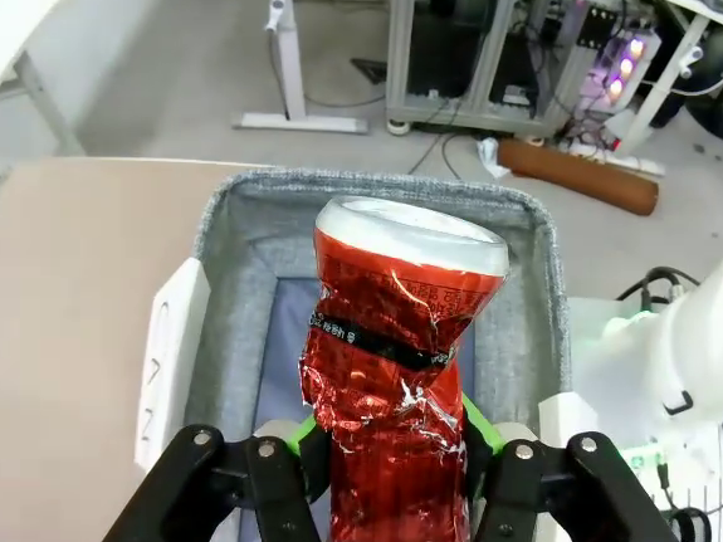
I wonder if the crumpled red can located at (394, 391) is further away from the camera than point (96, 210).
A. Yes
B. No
B.
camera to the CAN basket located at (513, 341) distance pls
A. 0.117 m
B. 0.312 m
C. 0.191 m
B.
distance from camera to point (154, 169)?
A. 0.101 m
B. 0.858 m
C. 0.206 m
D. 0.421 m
D.
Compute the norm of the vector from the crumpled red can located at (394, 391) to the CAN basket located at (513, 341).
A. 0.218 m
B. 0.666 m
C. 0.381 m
A.
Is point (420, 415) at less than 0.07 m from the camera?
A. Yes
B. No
B.
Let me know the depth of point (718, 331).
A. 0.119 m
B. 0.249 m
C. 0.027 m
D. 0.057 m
B.
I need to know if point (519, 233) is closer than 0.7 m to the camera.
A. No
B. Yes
B.
